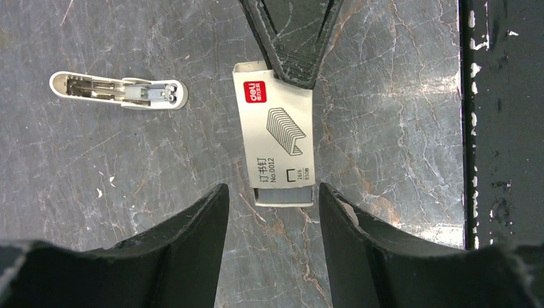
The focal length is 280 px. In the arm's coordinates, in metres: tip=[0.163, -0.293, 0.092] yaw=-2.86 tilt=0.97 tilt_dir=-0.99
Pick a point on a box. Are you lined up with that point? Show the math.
Box: at (277, 135)
Going straight down, the gripper lands at: (272, 189)
Offset right in the picture ≈ 0.018 m
Offset up in the picture ≈ 0.025 m
Picture right, in the arm's axes = (cos(yaw), sin(yaw)) = (cos(-2.86), sin(-2.86)) = (-0.961, -0.278)
Picture up, in the arm's axes = (-sin(yaw), cos(yaw)) = (0.278, -0.961)
Move = offset right · picture right + offset up · picture up = 0.018 · (-0.961, -0.278) + 0.025 · (0.278, -0.961) = (-0.010, -0.029) m
Goal = tip + move = (0.163, -0.293) + (-0.010, -0.029) = (0.153, -0.322) m
Distance to move = √((-0.010)² + (-0.029)²) = 0.031 m
Lined up (within 0.02 m)? 0.031 ≥ 0.02, so no
